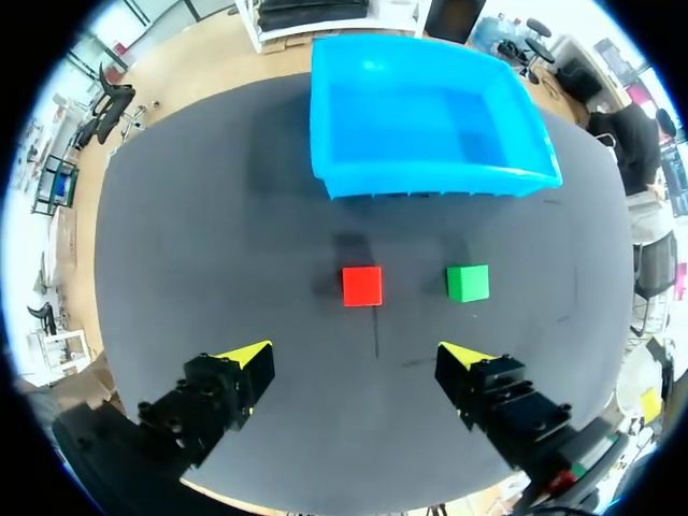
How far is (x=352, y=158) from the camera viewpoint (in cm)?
19.9

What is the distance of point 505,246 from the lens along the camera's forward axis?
0.20 m

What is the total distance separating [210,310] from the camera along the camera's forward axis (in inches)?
7.61

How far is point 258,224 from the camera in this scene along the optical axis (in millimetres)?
199

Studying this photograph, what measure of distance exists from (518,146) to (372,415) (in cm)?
33.3

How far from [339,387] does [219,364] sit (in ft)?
0.51

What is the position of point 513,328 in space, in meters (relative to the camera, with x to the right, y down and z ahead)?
(0.178, 0.074, 0.201)

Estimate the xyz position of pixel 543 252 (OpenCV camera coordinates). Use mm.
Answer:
(230, -13, 205)

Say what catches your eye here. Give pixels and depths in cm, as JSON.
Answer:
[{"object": "red cube", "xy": [361, 286], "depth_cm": 17.1}, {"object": "green cube", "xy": [468, 283], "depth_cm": 17.2}, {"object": "blue box", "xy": [430, 183], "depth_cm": 17.0}]

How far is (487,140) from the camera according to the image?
0.20m

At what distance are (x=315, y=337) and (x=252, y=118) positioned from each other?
250 millimetres

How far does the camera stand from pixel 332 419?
194 millimetres

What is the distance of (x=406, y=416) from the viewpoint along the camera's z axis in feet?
0.64

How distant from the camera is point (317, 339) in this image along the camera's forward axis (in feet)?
0.65

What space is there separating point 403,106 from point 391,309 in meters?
0.21
